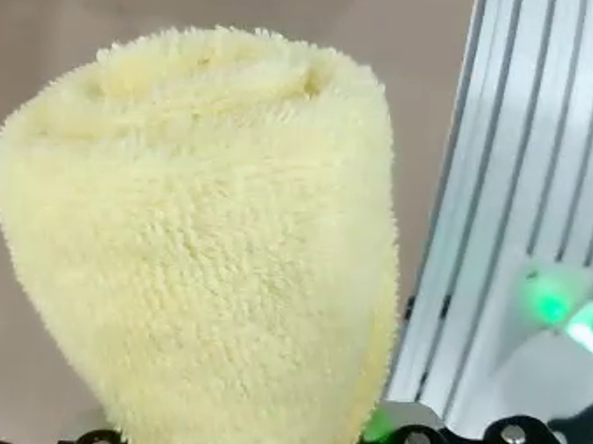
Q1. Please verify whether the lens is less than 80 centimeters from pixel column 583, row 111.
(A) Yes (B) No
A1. (A)

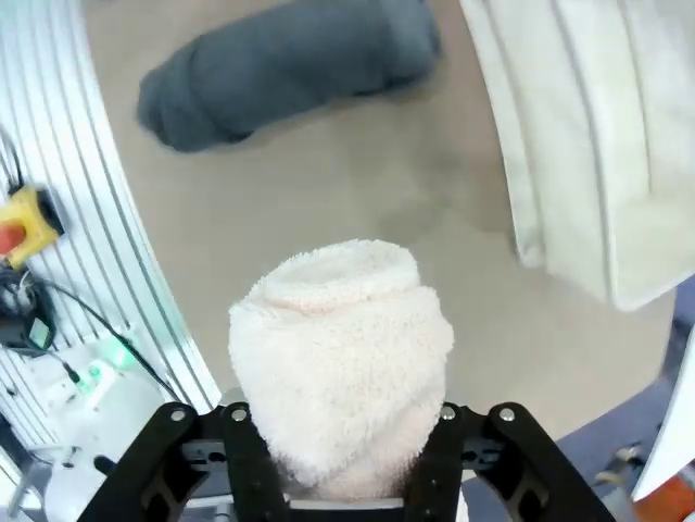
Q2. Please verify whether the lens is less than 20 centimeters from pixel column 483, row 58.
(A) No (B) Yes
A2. (A)

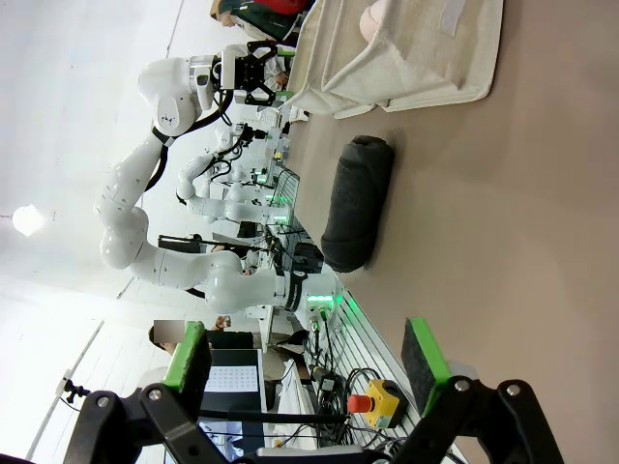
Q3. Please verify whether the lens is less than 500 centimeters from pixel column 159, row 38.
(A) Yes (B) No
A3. (A)

